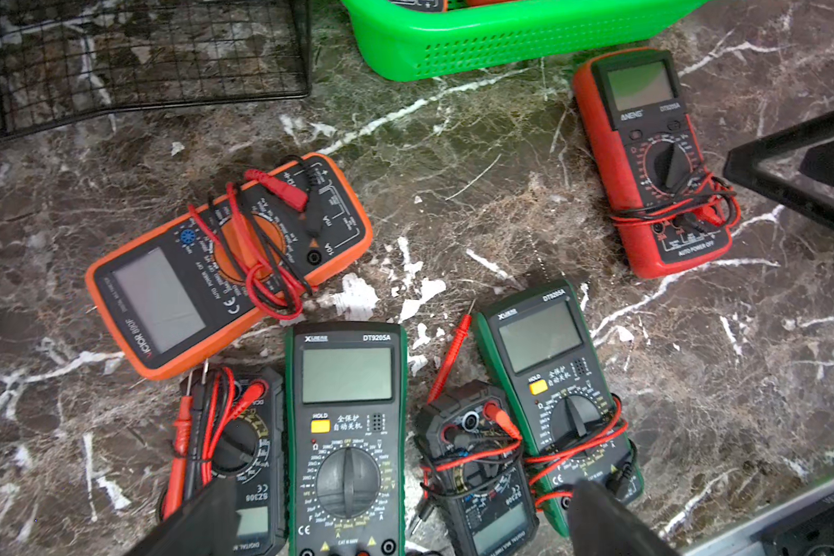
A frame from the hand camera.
Say whether the arm needs to shift left or right to align with the red multimeter at (x=673, y=206).
Answer:
Right.
is the green-edged multimeter at (x=345, y=358) on the gripper's right side
Answer:
No.
The orange multimeter at (x=176, y=301) left of the gripper?
Answer:
Yes.
Measure the sideways offset of the basket at (x=71, y=53) from the jaws. (Unit: centimeters)
Answer:
Left 24.4 cm.
In the tool frame, what's the up-or-down component of the offset to the basket at (x=71, y=53) from the tool axis (centimeters)?
Answer:
Up 12.3 cm.
What's the forward offset of the red multimeter at (x=673, y=206) from the fingertips along the tool axis (centimeters)?
Answer:
22.8 cm.
How far does the hand have to reach forward to get level with the orange multimeter at (x=176, y=301) (centimeters)?
Answer:
13.4 cm.
how far away is the basket at (x=71, y=53) from the camera in this shot
(Unit: centimeters)
Answer:
26.1 cm.
